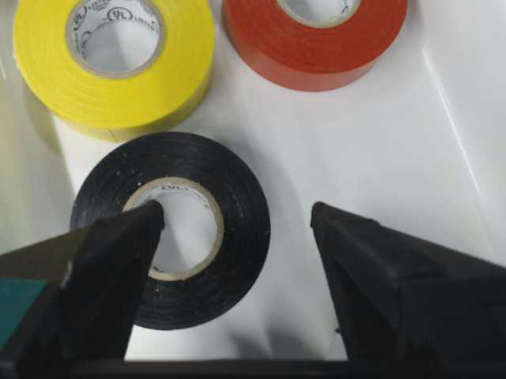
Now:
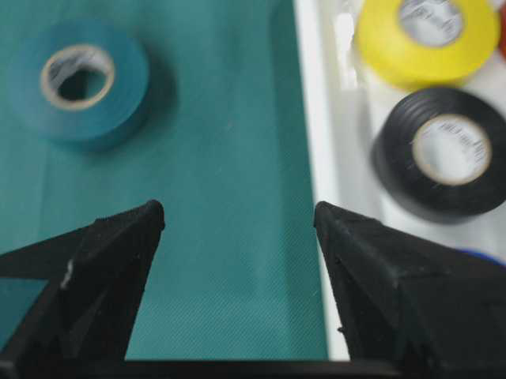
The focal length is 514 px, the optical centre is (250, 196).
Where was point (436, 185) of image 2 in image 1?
[155, 290]
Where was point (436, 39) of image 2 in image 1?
[144, 54]
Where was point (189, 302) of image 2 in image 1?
out of view
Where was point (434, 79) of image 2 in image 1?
[132, 129]
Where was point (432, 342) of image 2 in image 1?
on the gripper
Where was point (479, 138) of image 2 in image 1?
[207, 200]
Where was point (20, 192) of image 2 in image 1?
out of view
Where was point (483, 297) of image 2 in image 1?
on the gripper
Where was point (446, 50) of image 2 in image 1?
[142, 80]
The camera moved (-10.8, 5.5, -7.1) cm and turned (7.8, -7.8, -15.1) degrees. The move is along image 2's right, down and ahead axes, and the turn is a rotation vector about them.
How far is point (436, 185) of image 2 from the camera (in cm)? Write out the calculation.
In image 1: (155, 290)
Lens distortion: small
Corrected for the turn = (155, 290) rotated by (-7.8, 7.8, 15.1) degrees = (193, 342)
Shift in x = 193 − 436 = -243 px
Pixels from centre = 193 − 250 = -57 px
Depth = (focal length × move right − pixels from centre × move ahead) ÷ shift = (514 × (-10.8) − (-57) × (-7.1)) ÷ (-243) = (-5551.2 − 404.7) ÷ (-243) = -5955.9 ÷ (-243) = 24.5 cm
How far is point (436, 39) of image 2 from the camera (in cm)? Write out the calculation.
In image 1: (144, 54)
Lens distortion: small
Corrected for the turn = (144, 54) rotated by (-7.8, 7.8, 15.1) degrees = (246, 115)
Shift in x = 246 − 436 = -190 px
Pixels from centre = 246 − 250 = -4 px
Depth = (focal length × move right − pixels from centre × move ahead) ÷ shift = (514 × (-10.8) − (-4) × (-7.1)) ÷ (-190) = (-5551.2 − 28.4) ÷ (-190) = -5579.6 ÷ (-190) = 29.4 cm
